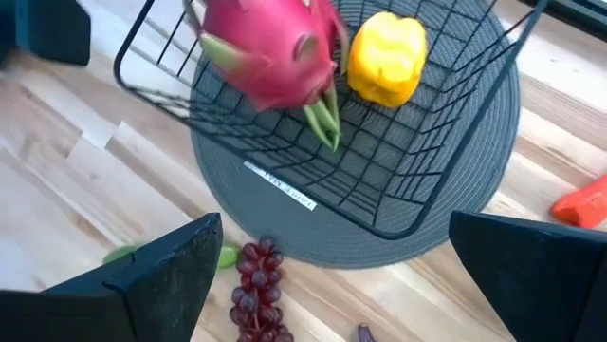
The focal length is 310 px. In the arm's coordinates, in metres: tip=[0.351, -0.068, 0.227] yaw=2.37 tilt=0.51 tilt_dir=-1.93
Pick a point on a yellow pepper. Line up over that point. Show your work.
Yellow pepper: at (384, 57)
Going straight down, the gripper lands at: (358, 215)
Gap right in the picture ~ 0.022 m
Gap up in the picture ~ 0.143 m
Picture right, in the arm's axes = (cos(yaw), sin(yaw)) = (cos(2.37), sin(2.37)) = (-0.717, 0.697)
Picture up, in the arm's axes = (-sin(yaw), cos(yaw)) = (-0.697, -0.717)
Move = gap right * picture right + gap up * picture up = 0.022 * (-0.717, 0.697) + 0.143 * (-0.697, -0.717) = (-0.115, -0.087) m
Target = tip + move = (0.351, -0.068) + (-0.115, -0.087) = (0.236, -0.155) m
Length of the move = sqrt((-0.115)**2 + (-0.087)**2) = 0.144 m
Lined up before moving (within 0.02 m)? 0.144 >= 0.02, so no
